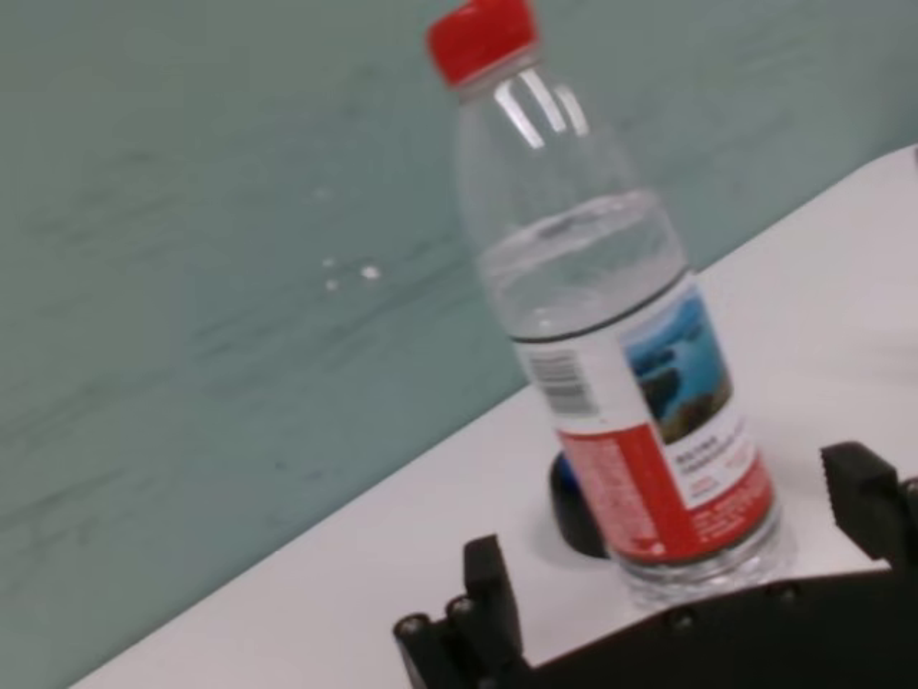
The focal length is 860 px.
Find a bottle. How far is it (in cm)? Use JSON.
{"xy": [597, 302], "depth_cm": 26.5}
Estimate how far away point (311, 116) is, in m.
0.524
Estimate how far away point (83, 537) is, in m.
0.494
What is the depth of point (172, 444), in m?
0.510
